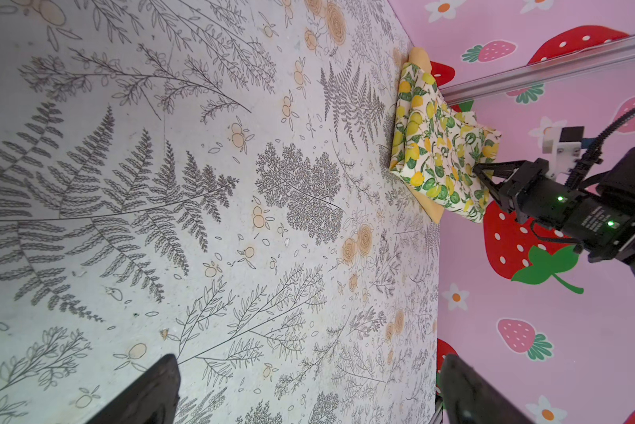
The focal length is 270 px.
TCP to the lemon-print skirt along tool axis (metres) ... 0.363
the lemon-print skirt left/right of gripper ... right
